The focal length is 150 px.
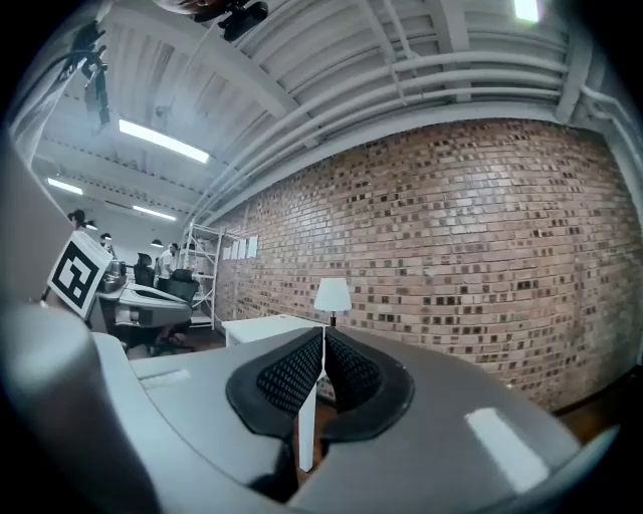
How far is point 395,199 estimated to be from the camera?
1.012m

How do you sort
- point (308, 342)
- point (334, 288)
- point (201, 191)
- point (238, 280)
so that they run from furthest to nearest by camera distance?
1. point (201, 191)
2. point (238, 280)
3. point (334, 288)
4. point (308, 342)

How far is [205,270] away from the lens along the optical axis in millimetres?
2909

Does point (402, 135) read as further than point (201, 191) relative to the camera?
No

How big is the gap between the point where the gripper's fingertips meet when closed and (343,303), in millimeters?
722

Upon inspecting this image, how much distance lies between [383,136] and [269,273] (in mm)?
1821

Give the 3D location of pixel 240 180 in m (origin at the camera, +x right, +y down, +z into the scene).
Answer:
(-1.297, -1.146, 2.076)

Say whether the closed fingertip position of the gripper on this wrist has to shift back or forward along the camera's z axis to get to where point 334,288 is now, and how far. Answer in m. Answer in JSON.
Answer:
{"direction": "forward", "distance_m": 0.702}

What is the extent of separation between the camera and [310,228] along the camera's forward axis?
1.406 meters

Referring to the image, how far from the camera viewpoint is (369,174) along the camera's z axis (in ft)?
3.826

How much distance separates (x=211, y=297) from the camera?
245.1 cm

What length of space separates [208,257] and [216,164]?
1.738 m

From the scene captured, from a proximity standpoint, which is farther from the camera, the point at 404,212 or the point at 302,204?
the point at 302,204

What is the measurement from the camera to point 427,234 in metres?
0.856

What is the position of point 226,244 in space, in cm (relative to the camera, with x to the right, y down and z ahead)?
(-176.1, -15.4, 248.7)

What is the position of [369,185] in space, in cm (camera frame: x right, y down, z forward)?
(37.8, -55.4, 114.8)

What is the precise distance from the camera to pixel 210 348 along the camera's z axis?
1630 mm

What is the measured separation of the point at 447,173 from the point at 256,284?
2151mm

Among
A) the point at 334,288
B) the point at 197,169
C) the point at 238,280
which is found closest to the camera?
the point at 334,288

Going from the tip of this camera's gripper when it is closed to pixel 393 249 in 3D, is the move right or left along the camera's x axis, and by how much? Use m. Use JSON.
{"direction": "right", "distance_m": 0.482}

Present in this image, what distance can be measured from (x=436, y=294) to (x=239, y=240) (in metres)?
2.498

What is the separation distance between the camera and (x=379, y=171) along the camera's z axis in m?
1.117

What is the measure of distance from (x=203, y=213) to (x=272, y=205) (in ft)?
9.211

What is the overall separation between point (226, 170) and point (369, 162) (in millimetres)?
1997

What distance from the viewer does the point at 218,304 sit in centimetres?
234.5

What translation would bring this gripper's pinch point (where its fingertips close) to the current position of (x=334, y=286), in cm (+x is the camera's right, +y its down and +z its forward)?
(6.7, 13.2, 70.6)

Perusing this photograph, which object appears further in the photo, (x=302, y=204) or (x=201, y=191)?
(x=201, y=191)
